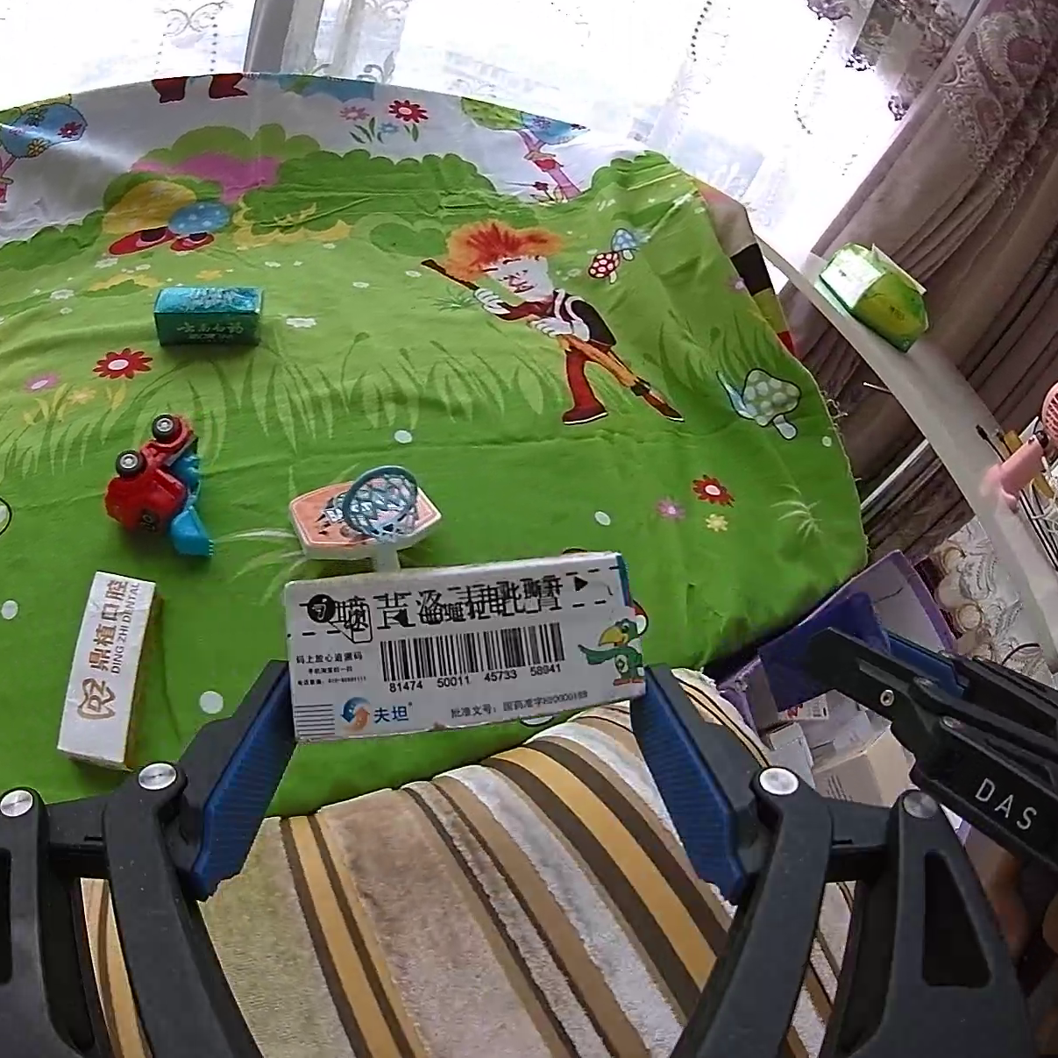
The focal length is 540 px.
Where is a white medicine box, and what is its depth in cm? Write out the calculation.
Pixel: (463, 651)
Edge pixels: (459, 566), (474, 726)
Apparent span = √((474 − 459)² + (726 − 566)²) = 161 px
True span ≈ 3.3 cm
Distance from the camera = focal length × true span / apparent span = 540 × 3.3 / 161 = 11.1 cm
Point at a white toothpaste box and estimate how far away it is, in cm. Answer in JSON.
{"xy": [110, 671], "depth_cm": 17.2}
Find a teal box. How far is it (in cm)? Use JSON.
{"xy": [209, 315], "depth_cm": 28.8}
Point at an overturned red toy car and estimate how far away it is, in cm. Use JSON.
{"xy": [152, 489], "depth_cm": 21.1}
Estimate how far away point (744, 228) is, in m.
0.404
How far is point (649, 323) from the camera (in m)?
0.418
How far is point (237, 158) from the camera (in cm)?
40.1
